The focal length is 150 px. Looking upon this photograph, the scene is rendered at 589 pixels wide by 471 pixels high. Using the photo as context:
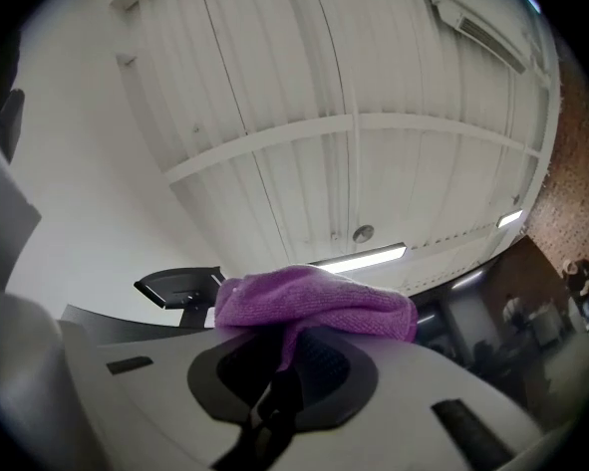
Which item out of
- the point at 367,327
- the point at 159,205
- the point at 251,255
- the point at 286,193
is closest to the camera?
the point at 367,327

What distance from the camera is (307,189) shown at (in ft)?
4.51

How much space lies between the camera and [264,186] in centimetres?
133.5

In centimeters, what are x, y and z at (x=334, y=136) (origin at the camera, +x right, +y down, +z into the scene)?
(32.3, -79.1, 107.2)

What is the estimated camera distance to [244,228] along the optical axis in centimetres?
162.7

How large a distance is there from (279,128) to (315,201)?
73.7 centimetres

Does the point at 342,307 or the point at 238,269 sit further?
the point at 238,269

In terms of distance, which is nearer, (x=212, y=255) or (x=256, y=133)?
(x=256, y=133)

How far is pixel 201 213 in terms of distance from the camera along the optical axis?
139.5cm

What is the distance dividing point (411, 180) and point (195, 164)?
2.02 metres

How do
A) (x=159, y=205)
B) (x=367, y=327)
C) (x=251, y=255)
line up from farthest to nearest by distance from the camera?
(x=251, y=255), (x=159, y=205), (x=367, y=327)

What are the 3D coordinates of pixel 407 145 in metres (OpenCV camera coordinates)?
(1.028, -0.818, 1.081)

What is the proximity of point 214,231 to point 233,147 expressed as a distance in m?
0.96

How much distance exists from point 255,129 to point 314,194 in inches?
29.95

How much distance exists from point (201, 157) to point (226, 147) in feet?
0.73

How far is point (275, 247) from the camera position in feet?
6.08

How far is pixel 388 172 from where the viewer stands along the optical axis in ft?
4.13

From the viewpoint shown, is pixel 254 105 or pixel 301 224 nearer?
pixel 254 105

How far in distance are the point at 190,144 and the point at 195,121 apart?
7.75 inches

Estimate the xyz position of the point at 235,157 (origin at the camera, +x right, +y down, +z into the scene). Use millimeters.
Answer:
(-491, -660, 1142)

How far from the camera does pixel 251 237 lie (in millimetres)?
1725

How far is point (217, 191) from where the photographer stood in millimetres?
1315

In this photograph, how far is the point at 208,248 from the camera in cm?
142.7
